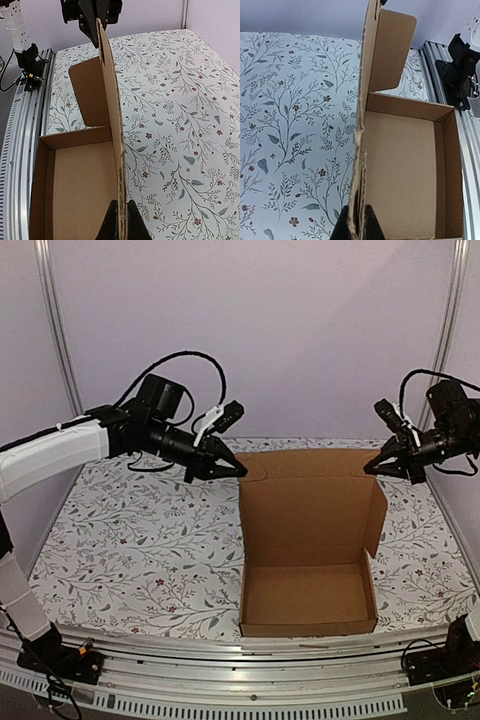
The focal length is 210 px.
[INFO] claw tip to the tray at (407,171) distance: 0.307 metres
